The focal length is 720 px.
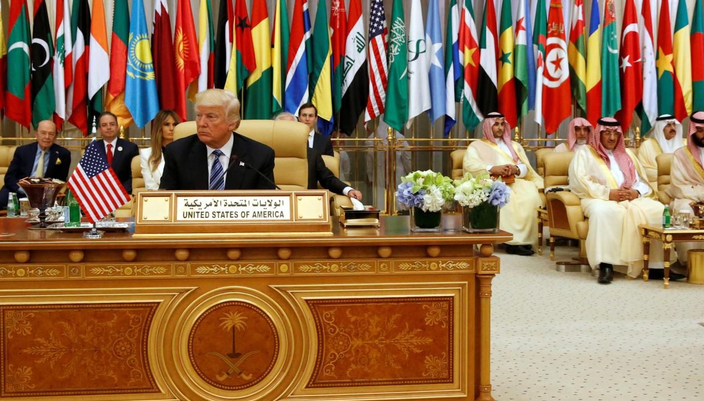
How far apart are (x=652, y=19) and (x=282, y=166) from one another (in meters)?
6.21

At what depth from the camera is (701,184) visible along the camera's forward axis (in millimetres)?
6351

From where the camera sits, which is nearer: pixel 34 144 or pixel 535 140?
pixel 34 144

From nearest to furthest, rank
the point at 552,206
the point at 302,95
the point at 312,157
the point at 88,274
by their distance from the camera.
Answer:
the point at 88,274 → the point at 312,157 → the point at 552,206 → the point at 302,95

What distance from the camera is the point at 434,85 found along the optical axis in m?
8.15

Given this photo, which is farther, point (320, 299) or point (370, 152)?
point (370, 152)

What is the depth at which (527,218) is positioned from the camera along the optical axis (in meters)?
7.30

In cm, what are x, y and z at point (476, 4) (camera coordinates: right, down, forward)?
(156, -245, 901)

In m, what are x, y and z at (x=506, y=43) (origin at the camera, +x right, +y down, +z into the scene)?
(1.76, -1.78, 8.19)

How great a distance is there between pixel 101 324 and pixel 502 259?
498 cm

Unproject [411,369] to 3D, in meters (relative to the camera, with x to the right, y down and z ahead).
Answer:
(0.21, 0.60, 2.57)

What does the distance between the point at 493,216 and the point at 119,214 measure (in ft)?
11.7

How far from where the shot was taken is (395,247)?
2.55 meters

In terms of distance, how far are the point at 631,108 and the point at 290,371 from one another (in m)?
6.79

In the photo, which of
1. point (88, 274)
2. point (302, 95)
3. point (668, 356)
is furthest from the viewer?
point (302, 95)

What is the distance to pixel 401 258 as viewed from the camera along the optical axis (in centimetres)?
255

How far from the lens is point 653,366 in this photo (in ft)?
11.6

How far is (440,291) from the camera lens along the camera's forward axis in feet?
8.44

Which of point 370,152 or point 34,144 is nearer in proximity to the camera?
point 34,144

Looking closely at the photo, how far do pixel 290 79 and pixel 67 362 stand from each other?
5.68 metres

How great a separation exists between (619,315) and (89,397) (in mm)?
3406

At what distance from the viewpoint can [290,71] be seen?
25.5 feet

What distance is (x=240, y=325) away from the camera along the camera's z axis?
250 cm
